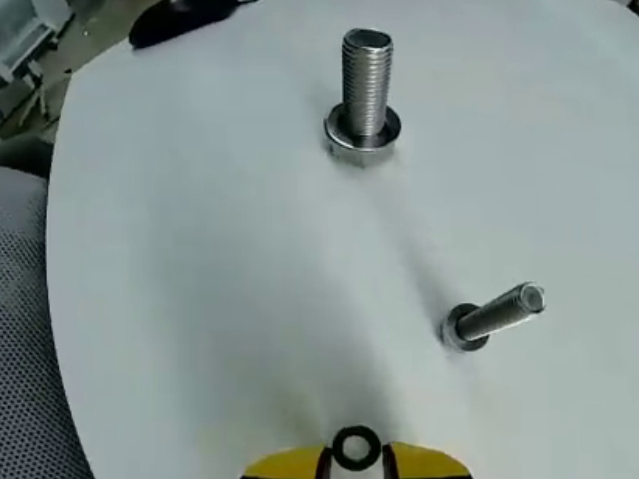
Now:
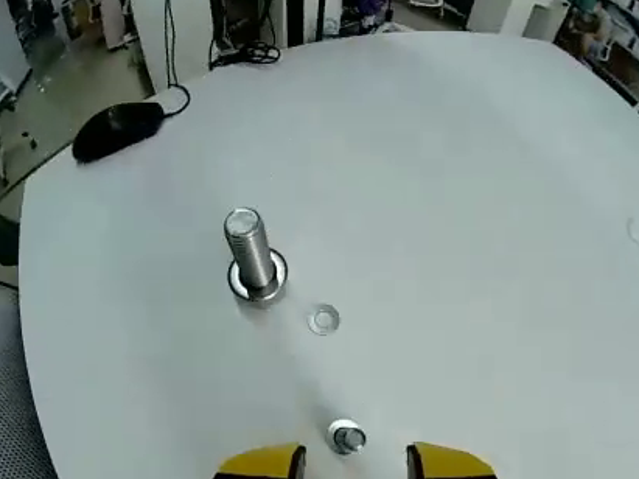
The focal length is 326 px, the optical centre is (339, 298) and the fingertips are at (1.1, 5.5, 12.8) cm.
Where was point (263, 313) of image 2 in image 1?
[363, 172]
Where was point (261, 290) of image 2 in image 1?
[366, 140]
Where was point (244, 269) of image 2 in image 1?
[355, 106]
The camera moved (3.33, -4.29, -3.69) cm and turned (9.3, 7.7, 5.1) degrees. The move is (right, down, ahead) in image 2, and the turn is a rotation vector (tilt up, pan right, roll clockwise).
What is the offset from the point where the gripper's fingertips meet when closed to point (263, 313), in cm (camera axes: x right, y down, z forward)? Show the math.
Match in image 1: (363, 172)
Lens distortion: small
With the camera's turn undone = (363, 172) rotated by (-9.3, -7.7, -5.1) degrees = (310, 230)
Parallax in y = 230 - 313 = -83 px
Pixels from centre = 230 - 298 = -68 px
Depth = (focal length * move down - pixels from centre * move ahead) / parallax = (326 * (-4.29) - (-68) * (-3.69)) / (-83) = (-1398.54 - 250.92) / (-83) = -1649.46 / (-83) = 19.9 cm
Right of the camera = (x - centre x) * depth / focal length = (263 - 339) * 19.9 / 326 = -4.6 cm
Down from the camera = (y - centre y) * depth / focal length = (313 - 298) * 19.9 / 326 = 0.9 cm
From the fingertips = (right, down, depth) - fingertips = (-4.6, 0.9, 19.9) - (1.1, 5.5, 12.8) = (-5.7, -4.6, 7.1) cm
Is that point where the fingertips would close? no
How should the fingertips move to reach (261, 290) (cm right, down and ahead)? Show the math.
Match in image 1: (366, 140)
Lens distortion: too large to triangulate
Depth by eye ≈ 19.0 cm
Right of the camera = (x - centre x) * depth / focal length = (261 - 339) * 19.0 / 326 = -4.5 cm
Down from the camera = (y - centre y) * depth / focal length = (290 - 298) * 19.0 / 326 = -0.5 cm
From the fingertips = (right, down, depth) - fingertips = (-4.5, -0.5, 19.0) - (1.1, 5.5, 12.8) = (-5.6, -6.0, 6.2) cm
Is that point where the fingertips would close? no
